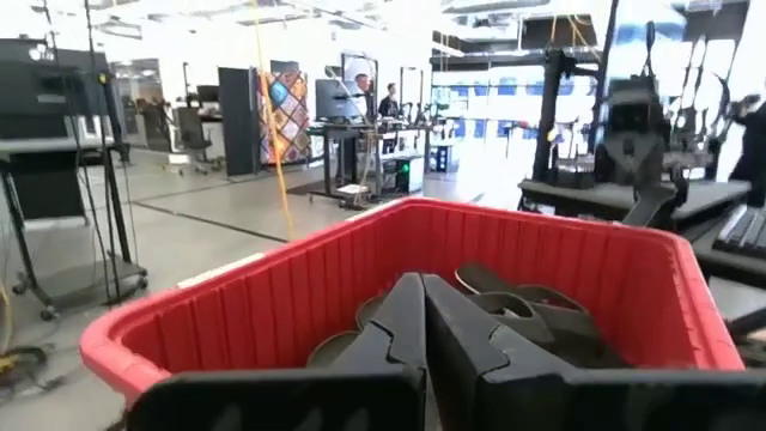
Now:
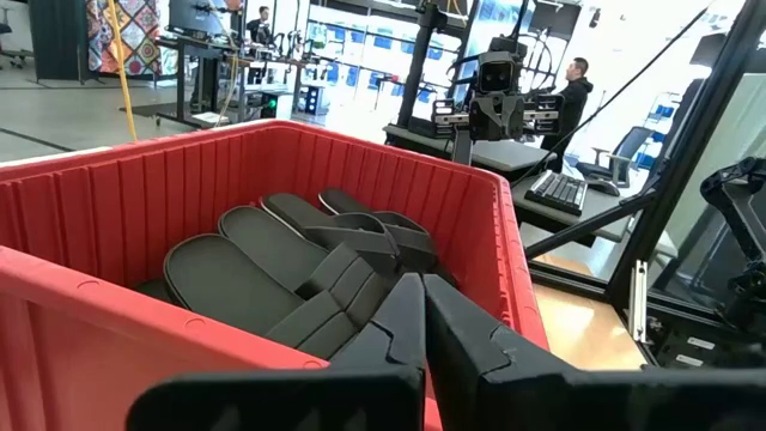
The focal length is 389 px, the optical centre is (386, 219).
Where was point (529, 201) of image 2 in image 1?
[719, 252]
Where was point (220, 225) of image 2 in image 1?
[359, 319]
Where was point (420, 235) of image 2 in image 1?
[577, 314]
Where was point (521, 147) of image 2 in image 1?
[694, 185]
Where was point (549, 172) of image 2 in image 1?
[744, 209]
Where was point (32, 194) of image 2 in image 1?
[204, 308]
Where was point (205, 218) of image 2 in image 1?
[346, 306]
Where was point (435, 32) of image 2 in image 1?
[563, 77]
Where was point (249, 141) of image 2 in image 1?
[382, 225]
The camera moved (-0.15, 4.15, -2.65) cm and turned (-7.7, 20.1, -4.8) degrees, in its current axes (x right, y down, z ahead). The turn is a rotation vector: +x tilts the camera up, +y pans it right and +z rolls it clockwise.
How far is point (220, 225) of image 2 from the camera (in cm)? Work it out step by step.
Match in image 1: (359, 319)
Lens distortion: small
Corrected for the turn = (359, 319) rotated by (7.7, -20.1, 4.8) degrees = (208, 262)
Parallax in y = 262 - 225 = 37 px
Pixels from centre = 262 - 219 = 43 px
Depth = (focal length × move down - pixels from centre × move ahead) / parallax = (389 × 4.15 - 43 × (-2.65)) / 37 = (1614.35 - (-113.95)) / 37 = 1728.3 / 37 = 46.7 cm
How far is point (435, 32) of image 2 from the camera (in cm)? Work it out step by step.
Match in image 1: (563, 77)
Lens distortion: small
Corrected for the turn = (563, 77) rotated by (7.7, -20.1, 4.8) degrees = (433, 41)
Parallax in y = 41 - 32 = 9 px, too small to triangulate
Estimated depth ≈ 121.4 cm
